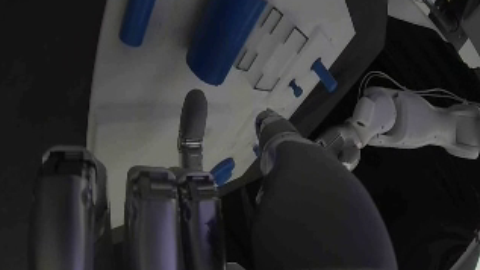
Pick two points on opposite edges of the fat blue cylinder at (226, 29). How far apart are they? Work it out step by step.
True span ≈ 3.0 cm
Edge pixels: (201, 16), (246, 39)
Apparent span = √((246 - 201)² + (39 - 16)²) = 51 px
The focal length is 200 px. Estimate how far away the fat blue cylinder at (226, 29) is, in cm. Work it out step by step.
Depth = focal length · true span / apparent span = 200 · 3.0 / 51 = 11.8 cm
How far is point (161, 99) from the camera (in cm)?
16.3
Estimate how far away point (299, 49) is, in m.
0.199
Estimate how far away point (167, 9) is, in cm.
11.3
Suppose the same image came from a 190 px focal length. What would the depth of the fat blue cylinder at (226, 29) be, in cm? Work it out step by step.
Depth = focal length · true span / apparent span = 190 · 3.0 / 51 = 11.2 cm
